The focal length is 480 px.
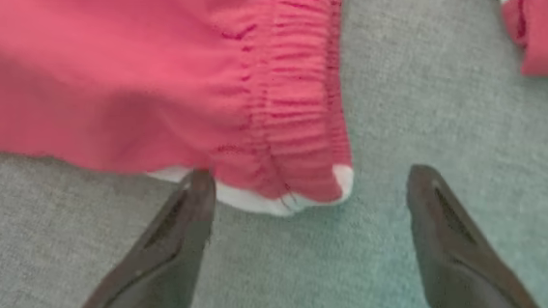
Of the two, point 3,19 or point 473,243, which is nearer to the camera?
point 473,243

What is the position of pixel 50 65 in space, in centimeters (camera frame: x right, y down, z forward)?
(-5.7, -2.3, 12.5)

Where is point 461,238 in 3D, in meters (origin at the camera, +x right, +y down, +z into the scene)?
(0.034, 0.015, 0.085)

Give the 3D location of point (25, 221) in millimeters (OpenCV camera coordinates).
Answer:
(-77, 21, 153)

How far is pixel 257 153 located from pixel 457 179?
6.5 cm

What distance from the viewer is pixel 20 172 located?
157 mm

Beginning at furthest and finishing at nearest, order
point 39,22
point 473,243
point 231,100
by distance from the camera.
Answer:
1. point 39,22
2. point 231,100
3. point 473,243

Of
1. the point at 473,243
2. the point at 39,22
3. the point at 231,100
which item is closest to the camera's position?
the point at 473,243

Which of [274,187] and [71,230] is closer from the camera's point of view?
[274,187]

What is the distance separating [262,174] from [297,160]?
1.1cm

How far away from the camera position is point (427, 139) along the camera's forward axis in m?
0.14

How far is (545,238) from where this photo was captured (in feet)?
0.44

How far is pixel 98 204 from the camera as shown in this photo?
0.15 metres

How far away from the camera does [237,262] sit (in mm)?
141

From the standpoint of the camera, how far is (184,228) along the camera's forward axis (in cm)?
8.8

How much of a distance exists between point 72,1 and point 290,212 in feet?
0.29

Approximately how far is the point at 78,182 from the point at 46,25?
0.158 feet

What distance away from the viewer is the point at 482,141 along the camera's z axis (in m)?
0.14

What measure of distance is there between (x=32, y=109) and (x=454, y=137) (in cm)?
12.8

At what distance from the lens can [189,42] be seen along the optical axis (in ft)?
0.42

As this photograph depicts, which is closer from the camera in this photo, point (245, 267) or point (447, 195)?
point (447, 195)

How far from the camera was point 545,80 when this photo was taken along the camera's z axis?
5.79 inches
